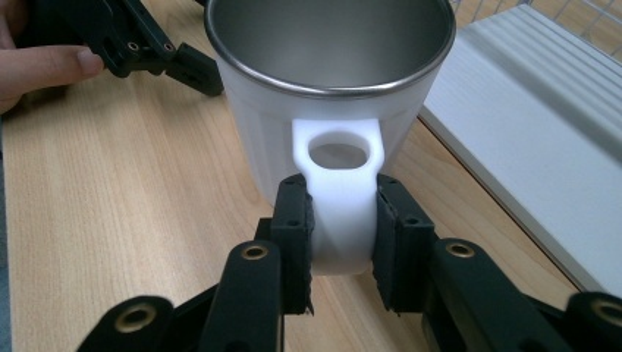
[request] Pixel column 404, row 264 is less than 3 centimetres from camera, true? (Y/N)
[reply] N
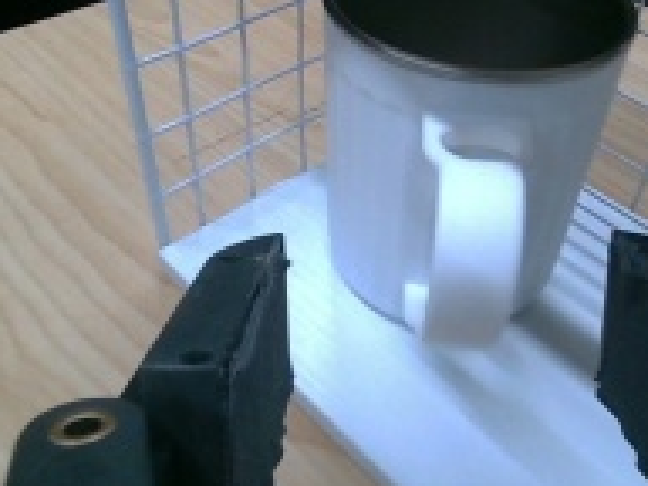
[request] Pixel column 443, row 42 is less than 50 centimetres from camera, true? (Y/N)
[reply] Y
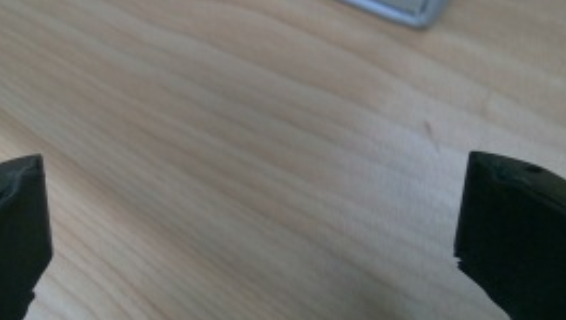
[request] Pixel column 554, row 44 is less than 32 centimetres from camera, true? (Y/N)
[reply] Y
